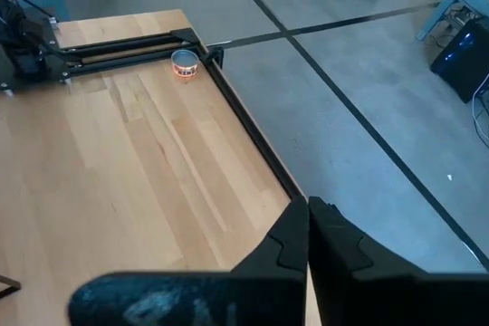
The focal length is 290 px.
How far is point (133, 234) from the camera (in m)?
0.517
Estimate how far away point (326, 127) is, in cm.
195.2
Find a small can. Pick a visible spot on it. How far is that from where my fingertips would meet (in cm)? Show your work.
Where the fingertips would meet: pixel (302, 210), depth ≈ 10.9 cm
Small can: pixel (185, 64), depth ≈ 72.4 cm
Ahead = object depth - fingertip depth = 72.4 - 10.9 = 61.5 cm
Right of the fingertips ≈ -23.1 cm
Down from the fingertips ≈ -25.5 cm
Distance = sqrt(ahead^2 + right^2 + down^2) = sqrt(61.5^2 + (-23.1)^2 + (-25.5)^2) = 70.5 cm
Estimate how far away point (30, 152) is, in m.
0.549
